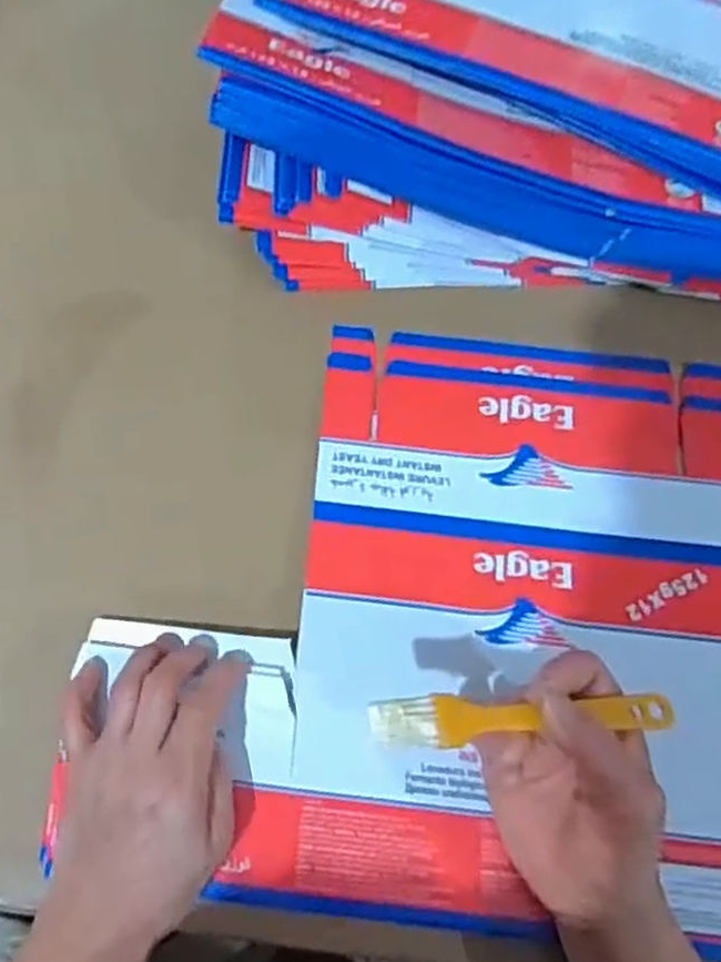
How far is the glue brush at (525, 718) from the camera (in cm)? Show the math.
Edge pixels: (370, 721), (674, 721)
Physical span parallel to the image plane ≈ 13.2 cm
Span in pixels = 674 - 370 = 304 px
Focal length ≈ 800 px
Depth = focal length * physical span / span in pixels = 800 * 13.2 / 304 = 34.7 cm
